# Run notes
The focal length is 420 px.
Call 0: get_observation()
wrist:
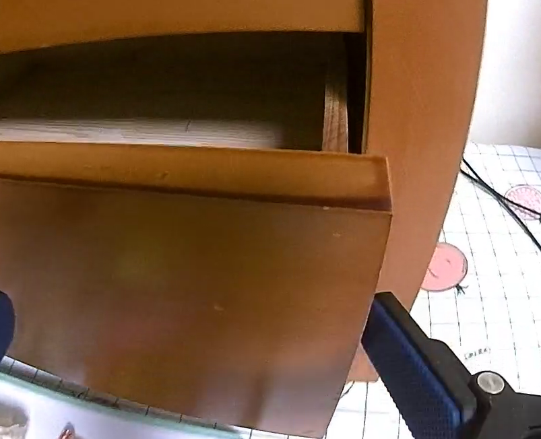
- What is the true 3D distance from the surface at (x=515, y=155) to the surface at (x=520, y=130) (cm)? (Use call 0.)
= 5.6
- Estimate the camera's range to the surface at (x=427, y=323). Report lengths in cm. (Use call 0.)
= 36.6
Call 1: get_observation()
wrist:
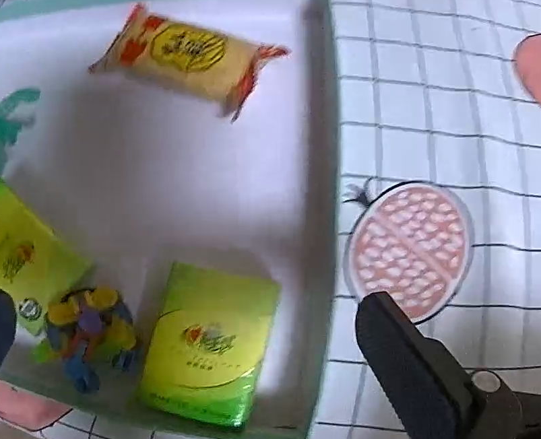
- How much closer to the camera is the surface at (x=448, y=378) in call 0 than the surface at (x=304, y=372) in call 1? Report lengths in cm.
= 9.5
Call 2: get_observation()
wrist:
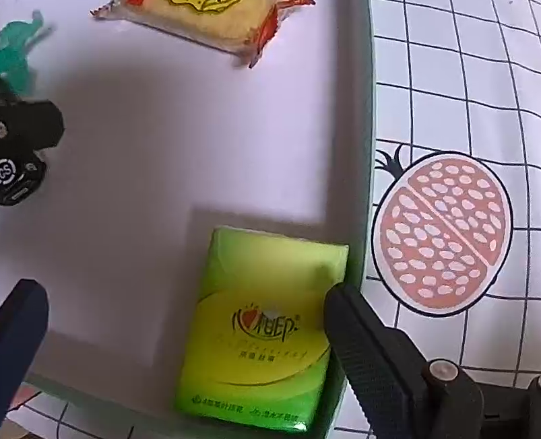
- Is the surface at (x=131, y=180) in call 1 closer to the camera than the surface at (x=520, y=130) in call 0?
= yes
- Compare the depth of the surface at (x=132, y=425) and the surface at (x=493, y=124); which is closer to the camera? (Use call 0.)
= surface at (x=132, y=425)
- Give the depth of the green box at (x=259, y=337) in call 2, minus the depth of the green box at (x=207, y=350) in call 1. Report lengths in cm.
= -3.6
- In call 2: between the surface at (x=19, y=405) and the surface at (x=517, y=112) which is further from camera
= surface at (x=517, y=112)
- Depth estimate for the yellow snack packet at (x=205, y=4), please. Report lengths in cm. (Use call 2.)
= 17.3
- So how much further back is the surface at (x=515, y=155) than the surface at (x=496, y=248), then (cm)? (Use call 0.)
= 11.5
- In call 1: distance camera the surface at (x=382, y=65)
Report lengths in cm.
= 22.4
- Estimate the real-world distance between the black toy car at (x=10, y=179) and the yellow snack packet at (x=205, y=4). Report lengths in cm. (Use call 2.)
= 12.1
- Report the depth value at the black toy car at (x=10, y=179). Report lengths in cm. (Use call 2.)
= 15.6
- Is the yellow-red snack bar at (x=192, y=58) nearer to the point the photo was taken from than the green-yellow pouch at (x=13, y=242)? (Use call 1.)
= no
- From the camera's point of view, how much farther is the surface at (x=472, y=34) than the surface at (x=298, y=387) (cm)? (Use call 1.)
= 5.1
